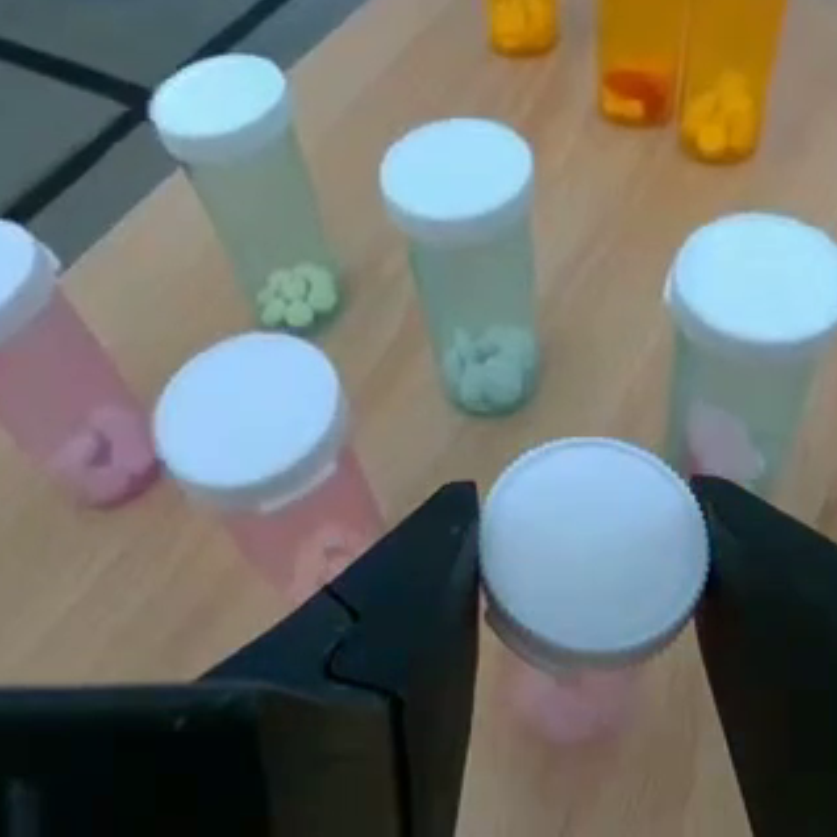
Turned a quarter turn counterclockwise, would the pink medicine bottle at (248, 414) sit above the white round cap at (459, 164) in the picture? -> No.
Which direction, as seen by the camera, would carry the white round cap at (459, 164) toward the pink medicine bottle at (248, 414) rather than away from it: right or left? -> Left.
